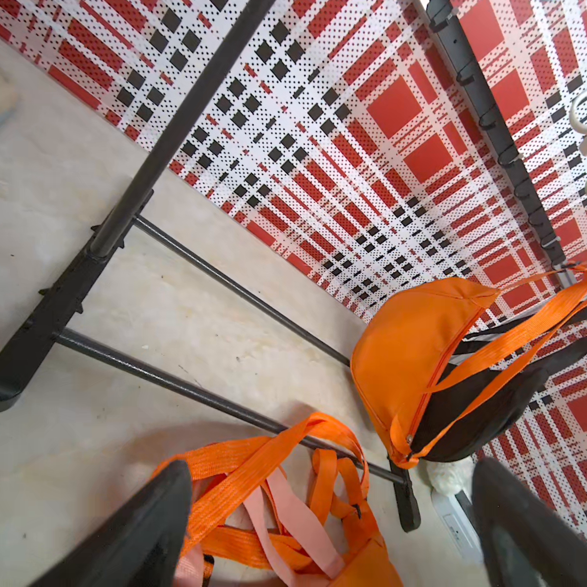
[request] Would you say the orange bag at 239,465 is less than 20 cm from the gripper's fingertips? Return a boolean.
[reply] False
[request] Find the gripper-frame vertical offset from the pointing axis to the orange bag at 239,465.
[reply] Down 20.7 cm
